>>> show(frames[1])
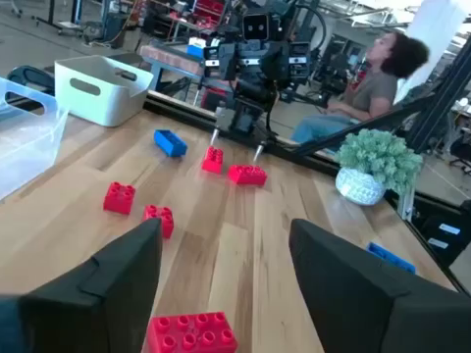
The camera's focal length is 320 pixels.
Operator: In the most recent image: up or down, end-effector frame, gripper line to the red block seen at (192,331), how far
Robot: down: 14.1 cm
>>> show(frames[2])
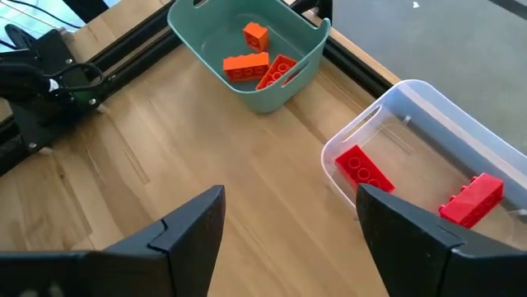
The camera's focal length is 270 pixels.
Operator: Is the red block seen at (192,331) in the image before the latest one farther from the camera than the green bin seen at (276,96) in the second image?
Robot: no
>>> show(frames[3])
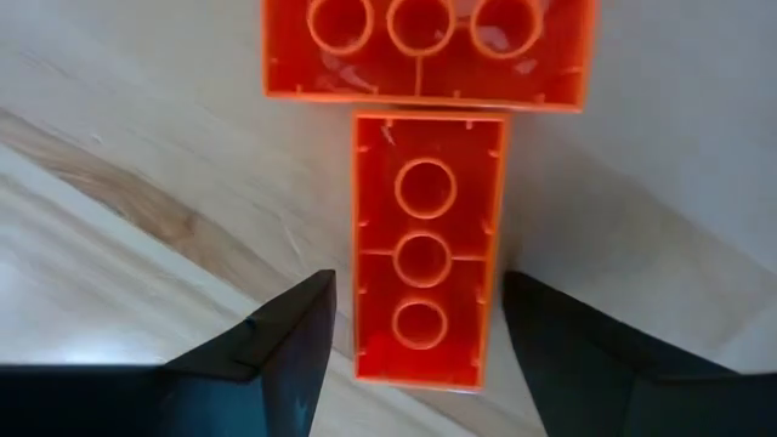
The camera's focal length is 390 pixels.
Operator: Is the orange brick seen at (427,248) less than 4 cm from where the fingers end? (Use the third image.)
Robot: yes
